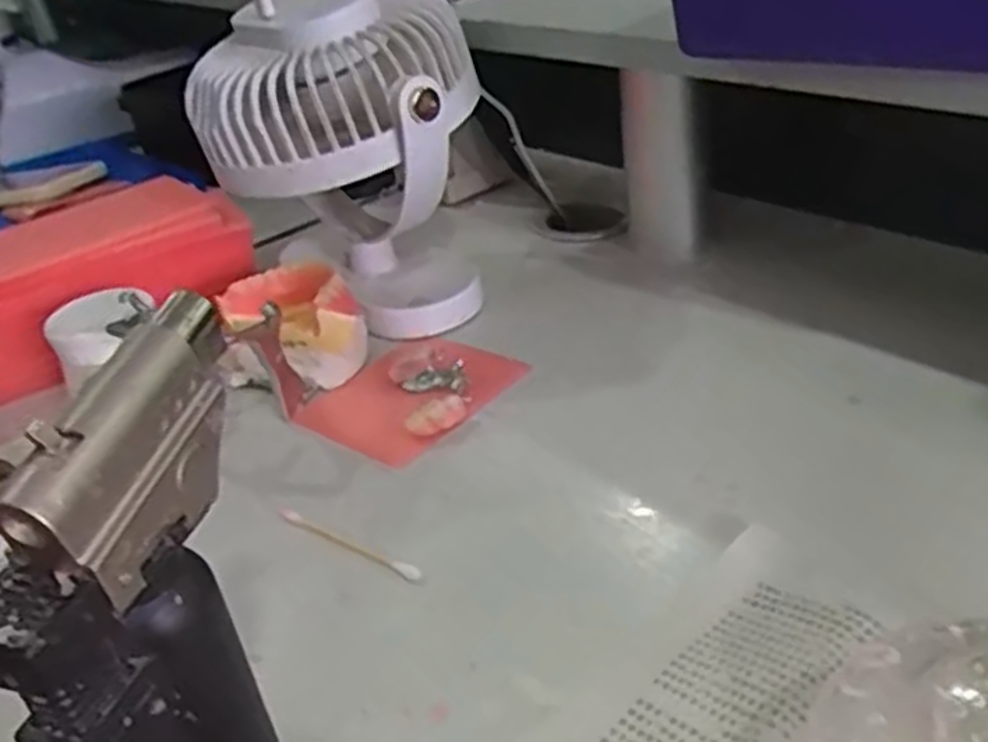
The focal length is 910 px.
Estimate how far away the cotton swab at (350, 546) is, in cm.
34.6
